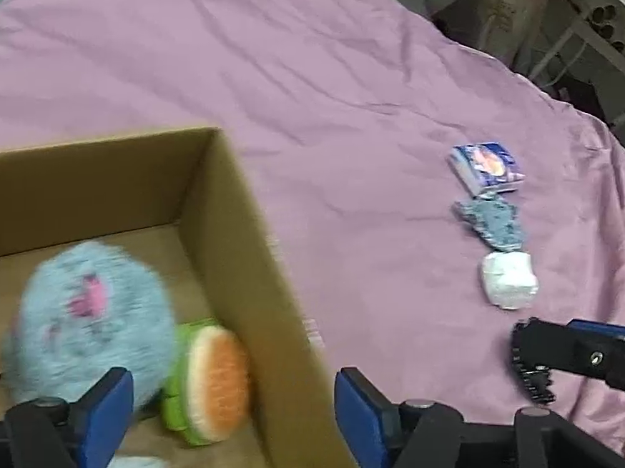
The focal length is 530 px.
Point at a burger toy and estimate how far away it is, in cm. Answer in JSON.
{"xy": [215, 381], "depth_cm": 25.7}
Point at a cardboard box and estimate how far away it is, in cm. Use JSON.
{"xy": [264, 246], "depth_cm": 25.7}
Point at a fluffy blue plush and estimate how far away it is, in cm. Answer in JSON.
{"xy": [91, 317], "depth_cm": 23.0}
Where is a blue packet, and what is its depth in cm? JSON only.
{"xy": [488, 163], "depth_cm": 47.8}
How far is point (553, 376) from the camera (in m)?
0.37
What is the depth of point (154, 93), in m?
0.41
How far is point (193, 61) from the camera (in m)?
0.44
